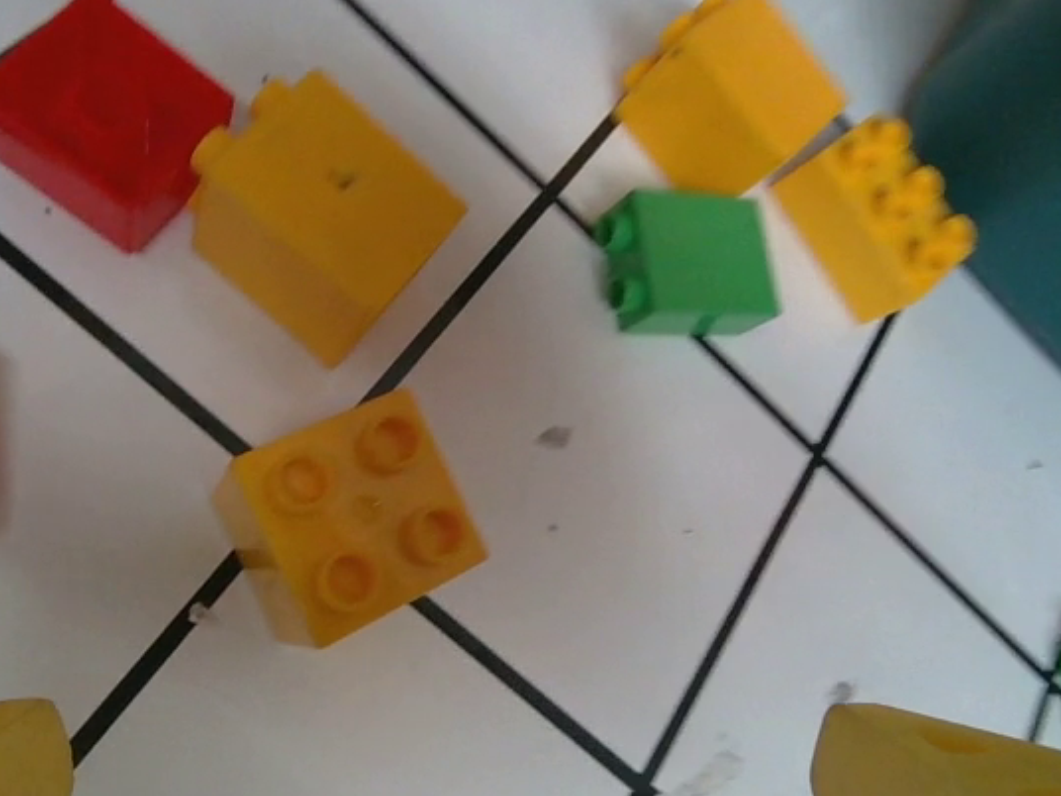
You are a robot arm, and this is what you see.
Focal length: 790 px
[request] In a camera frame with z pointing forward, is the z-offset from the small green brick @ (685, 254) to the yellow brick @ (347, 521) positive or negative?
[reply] negative
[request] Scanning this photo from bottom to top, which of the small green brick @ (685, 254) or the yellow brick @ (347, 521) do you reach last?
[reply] the small green brick
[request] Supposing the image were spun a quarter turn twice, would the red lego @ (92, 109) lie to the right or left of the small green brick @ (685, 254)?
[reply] right
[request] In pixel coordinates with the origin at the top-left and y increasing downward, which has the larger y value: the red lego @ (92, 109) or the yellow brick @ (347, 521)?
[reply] the yellow brick
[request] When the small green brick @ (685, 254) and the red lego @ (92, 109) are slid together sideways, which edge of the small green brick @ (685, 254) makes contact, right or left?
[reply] left
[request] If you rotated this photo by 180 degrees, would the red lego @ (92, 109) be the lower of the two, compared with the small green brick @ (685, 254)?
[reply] yes
